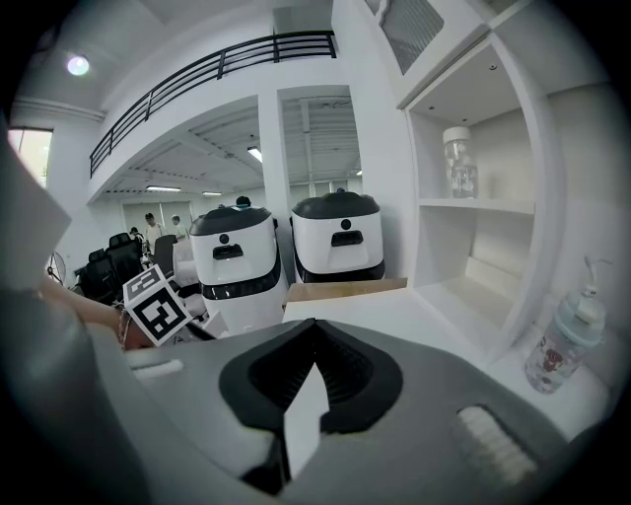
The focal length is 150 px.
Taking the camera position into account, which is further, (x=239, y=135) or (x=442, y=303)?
(x=239, y=135)

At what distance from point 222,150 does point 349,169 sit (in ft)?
12.246

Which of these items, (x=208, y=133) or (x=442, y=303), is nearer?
(x=442, y=303)

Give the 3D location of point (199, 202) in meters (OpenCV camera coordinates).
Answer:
(-4.237, -1.598, 4.468)

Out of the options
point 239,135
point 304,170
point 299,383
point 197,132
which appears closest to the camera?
point 299,383

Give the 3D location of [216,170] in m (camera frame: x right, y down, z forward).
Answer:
(-2.700, -2.069, 3.310)

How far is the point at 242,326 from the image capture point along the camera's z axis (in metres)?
0.811

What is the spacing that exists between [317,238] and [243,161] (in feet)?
12.320

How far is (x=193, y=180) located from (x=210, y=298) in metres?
4.698

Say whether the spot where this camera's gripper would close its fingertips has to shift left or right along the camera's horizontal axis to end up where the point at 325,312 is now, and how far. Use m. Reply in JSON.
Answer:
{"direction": "right", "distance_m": 0.031}

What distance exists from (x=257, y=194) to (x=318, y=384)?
18.974ft

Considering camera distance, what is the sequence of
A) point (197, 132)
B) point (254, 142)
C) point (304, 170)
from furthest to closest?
point (304, 170) → point (254, 142) → point (197, 132)

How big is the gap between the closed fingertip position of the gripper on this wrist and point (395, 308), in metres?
0.314

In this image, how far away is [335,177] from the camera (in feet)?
15.536

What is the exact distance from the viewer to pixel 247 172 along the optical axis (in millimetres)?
4010

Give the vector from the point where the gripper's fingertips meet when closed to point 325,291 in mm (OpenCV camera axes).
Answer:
(45, 126, 473)

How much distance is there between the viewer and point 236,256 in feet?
2.468

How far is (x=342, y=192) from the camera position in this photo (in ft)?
2.343

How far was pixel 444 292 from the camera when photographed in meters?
0.319

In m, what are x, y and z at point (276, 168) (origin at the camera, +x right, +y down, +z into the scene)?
(-0.378, -0.746, 1.291)

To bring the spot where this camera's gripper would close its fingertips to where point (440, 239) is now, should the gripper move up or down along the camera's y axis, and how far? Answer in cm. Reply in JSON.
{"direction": "up", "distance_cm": 7.3}

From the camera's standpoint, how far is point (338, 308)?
1.187 ft

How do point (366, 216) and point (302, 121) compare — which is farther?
point (302, 121)

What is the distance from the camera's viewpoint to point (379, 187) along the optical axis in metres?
1.034

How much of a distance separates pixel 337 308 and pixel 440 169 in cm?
43.9

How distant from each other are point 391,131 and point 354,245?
710 millimetres

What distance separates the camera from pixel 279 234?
4.712 ft
